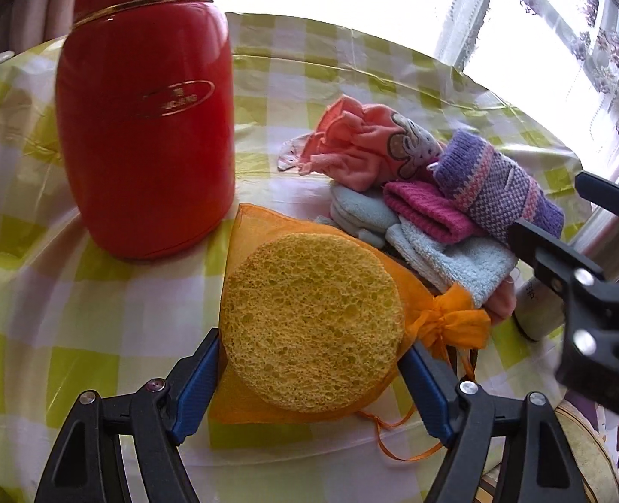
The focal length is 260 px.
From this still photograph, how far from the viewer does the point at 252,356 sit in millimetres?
97

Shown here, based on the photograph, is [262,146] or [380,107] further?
[262,146]

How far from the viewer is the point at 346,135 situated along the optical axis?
0.216 metres

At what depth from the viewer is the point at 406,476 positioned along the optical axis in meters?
0.107

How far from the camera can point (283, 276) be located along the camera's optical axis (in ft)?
0.359

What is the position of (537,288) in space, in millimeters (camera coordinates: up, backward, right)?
(-33, -180, 216)

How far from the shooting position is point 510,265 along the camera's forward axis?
0.519ft

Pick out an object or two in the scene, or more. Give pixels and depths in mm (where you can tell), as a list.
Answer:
- yellow-checked tablecloth (80, 308)
- orange mesh bag (445, 321)
- red flask (144, 136): 107 mm
- pale blue mitt (359, 209): 197 mm
- round yellow sponge (314, 323): 103 mm

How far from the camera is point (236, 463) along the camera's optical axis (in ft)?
0.334

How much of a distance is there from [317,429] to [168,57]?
21.0 cm

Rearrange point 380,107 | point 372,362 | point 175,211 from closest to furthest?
point 372,362, point 175,211, point 380,107

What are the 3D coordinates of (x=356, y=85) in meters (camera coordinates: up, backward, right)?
(0.276, -0.372, 0.077)

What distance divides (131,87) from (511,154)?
548 millimetres

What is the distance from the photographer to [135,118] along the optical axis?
9.8 centimetres

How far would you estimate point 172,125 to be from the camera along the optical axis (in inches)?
4.44

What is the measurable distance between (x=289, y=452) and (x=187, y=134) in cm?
18.0

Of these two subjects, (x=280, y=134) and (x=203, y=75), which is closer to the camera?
(x=203, y=75)

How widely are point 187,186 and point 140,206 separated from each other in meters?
0.032
